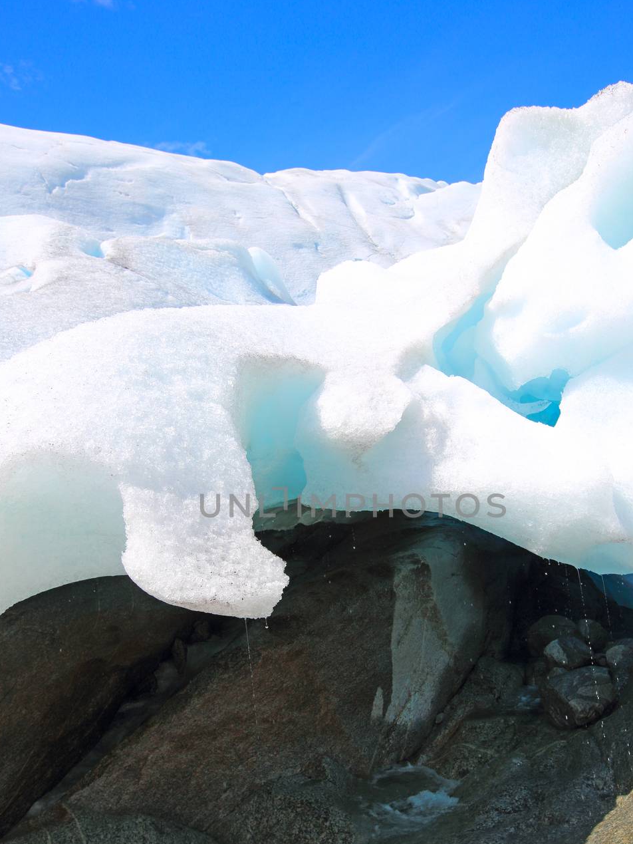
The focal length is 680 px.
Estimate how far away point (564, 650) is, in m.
4.527
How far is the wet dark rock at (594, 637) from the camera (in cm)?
489.8
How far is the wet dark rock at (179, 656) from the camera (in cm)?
410.5
